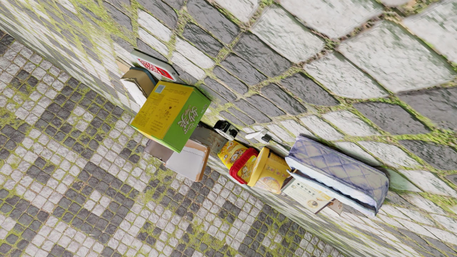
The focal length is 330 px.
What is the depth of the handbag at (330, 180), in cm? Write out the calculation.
Endpoints: (289, 150), (385, 199)
Physical size ≈ 21.3 cm
Size in the image = √((385 - 289)² + (199 - 150)²) = 108 px
Distance = focal length · physical size / size in the image = 330 · 21.3 / 108 = 65.1 cm
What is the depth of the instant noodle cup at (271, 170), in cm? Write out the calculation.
Endpoints: (265, 146), (250, 186)
Physical size ≈ 12.1 cm
Size in the image = √((265 - 250)² + (186 - 146)²) = 43 px
Distance = focal length · physical size / size in the image = 330 · 12.1 / 43 = 92.9 cm
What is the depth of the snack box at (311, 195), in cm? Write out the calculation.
Endpoints: (284, 181), (328, 204)
Physical size ≈ 12.5 cm
Size in the image = √((328 - 284)² + (204 - 181)²) = 50 px
Distance = focal length · physical size / size in the image = 330 · 12.5 / 50 = 82.5 cm
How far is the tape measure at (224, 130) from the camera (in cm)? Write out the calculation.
Endpoints: (216, 122), (235, 137)
Physical size ≈ 7.1 cm
Size in the image = √((235 - 216)² + (137 - 122)²) = 24 px
Distance = focal length · physical size / size in the image = 330 · 7.1 / 24 = 97.6 cm
